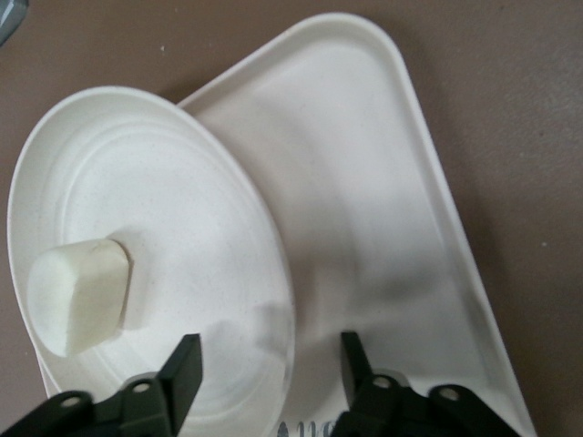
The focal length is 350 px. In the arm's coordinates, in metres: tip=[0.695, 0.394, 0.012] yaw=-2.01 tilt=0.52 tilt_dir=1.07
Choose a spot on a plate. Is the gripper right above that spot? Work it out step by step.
Plate: at (116, 166)
Where the gripper would land: (278, 342)
Gap right in the picture ≈ -0.101 m
Gap up in the picture ≈ 0.087 m
Picture right, in the arm's axes = (cos(yaw), sin(yaw)) = (cos(-2.01), sin(-2.01)) = (-0.425, -0.905)
Picture up, in the arm's axes = (-sin(yaw), cos(yaw)) = (0.905, -0.425)
Move = gap right × picture right + gap up × picture up = -0.101 × (-0.425, -0.905) + 0.087 × (0.905, -0.425) = (0.122, 0.054) m
Goal = tip + move = (0.695, 0.394) + (0.122, 0.054) = (0.817, 0.448) m
Distance to move = √(0.122² + 0.054²) = 0.133 m
Lined up (within 0.02 m)? 0.133 ≥ 0.02, so no
